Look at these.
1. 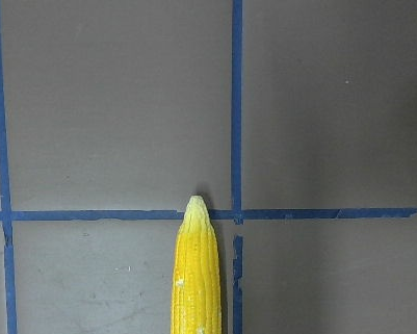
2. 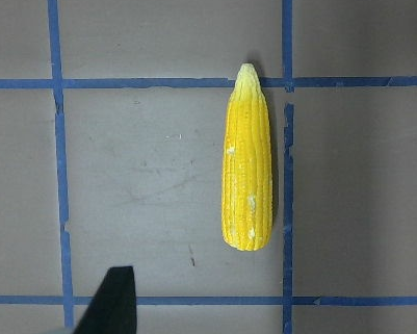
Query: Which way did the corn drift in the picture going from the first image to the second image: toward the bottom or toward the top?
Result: toward the top
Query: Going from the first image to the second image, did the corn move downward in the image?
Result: no
